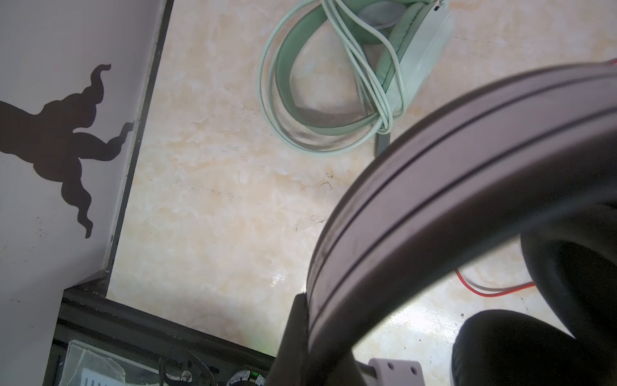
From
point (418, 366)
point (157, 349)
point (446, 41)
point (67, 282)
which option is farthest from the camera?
point (67, 282)

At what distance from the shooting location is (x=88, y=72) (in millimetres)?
305

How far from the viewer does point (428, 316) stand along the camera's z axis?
0.902 feet

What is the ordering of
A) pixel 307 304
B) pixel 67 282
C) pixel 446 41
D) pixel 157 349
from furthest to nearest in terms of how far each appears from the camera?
pixel 67 282 > pixel 157 349 > pixel 446 41 > pixel 307 304

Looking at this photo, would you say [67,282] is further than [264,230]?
Yes

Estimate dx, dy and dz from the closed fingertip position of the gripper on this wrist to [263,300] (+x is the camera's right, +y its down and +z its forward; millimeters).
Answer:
(-66, 100, 204)

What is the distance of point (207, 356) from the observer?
1.010 feet

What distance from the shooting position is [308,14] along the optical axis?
256 mm

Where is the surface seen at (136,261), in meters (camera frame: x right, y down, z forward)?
(-0.261, 0.109, 0.320)

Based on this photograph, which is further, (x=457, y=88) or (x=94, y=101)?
(x=94, y=101)

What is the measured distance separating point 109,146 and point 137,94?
0.094 m

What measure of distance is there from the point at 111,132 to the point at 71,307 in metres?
0.257

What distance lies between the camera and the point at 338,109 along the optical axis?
299 mm

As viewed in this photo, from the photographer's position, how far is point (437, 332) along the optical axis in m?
0.273

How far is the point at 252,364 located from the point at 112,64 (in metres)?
0.452

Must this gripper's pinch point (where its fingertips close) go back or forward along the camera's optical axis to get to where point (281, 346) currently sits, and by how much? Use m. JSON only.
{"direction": "back", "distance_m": 0.029}

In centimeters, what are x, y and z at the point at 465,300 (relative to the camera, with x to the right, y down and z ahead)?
(19.3, 13.8, 27.1)

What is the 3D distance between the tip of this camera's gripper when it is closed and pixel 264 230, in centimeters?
21.8

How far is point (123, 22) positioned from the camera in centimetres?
33.1

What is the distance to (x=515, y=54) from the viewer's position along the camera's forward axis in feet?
0.907

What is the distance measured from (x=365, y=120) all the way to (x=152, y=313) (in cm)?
38.8

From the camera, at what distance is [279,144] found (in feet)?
1.001

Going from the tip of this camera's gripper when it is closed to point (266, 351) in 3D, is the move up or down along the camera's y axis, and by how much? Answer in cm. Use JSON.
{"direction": "down", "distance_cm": 16.3}

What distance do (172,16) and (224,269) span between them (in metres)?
0.363

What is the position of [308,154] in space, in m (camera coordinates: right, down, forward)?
(-0.005, -0.038, 0.297)

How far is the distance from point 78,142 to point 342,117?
380 millimetres
